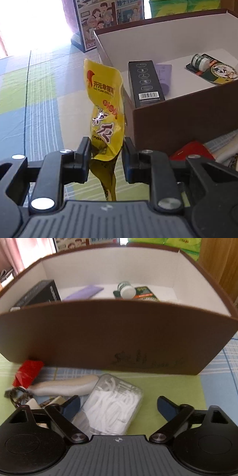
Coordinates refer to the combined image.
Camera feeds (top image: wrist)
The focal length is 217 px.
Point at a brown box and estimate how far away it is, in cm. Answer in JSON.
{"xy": [212, 112], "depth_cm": 27.2}
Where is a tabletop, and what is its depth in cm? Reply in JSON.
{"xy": [41, 90], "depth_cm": 48.9}
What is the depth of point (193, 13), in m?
0.446
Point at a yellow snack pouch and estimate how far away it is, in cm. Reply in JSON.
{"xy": [103, 107], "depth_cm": 14.2}
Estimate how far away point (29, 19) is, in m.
1.435
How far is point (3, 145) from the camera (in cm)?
37.1
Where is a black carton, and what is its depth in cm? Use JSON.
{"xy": [144, 83], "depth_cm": 32.9}
